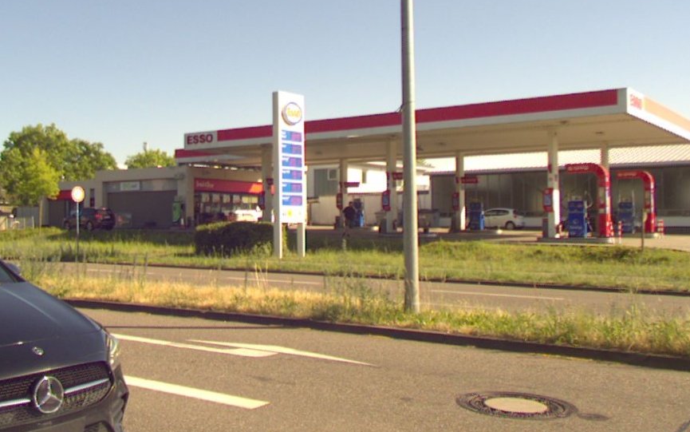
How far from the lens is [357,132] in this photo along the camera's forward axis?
3924cm

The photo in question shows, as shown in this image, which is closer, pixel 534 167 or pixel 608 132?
pixel 608 132

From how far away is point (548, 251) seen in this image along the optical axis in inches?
1243

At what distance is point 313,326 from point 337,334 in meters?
0.46

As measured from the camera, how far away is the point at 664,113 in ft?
126

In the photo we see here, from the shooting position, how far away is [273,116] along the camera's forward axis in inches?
1227

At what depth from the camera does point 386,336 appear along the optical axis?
9533 millimetres

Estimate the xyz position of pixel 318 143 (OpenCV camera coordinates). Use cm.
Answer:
(-150, -375, 4288)

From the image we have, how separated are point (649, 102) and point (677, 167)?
1998 centimetres

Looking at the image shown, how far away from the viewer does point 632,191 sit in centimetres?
5584

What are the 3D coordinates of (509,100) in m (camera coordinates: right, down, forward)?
(6.73, -4.74, 35.40)

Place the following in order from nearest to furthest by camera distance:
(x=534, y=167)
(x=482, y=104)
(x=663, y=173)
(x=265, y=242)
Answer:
(x=265, y=242) → (x=482, y=104) → (x=663, y=173) → (x=534, y=167)

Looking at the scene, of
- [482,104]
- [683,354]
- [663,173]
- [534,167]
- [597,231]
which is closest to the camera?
[683,354]

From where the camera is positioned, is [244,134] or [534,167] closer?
[244,134]

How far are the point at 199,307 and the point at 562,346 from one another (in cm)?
486

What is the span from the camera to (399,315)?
9.89 meters

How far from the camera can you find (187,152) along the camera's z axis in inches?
1766

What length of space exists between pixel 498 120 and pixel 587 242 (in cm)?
646

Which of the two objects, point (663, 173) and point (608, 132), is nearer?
point (608, 132)

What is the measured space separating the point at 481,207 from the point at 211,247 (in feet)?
68.8

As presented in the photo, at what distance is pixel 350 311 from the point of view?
33.8 feet

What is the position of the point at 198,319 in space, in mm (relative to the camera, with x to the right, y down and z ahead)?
(-2016, 1389, 10792)

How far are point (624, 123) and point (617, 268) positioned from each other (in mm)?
12440
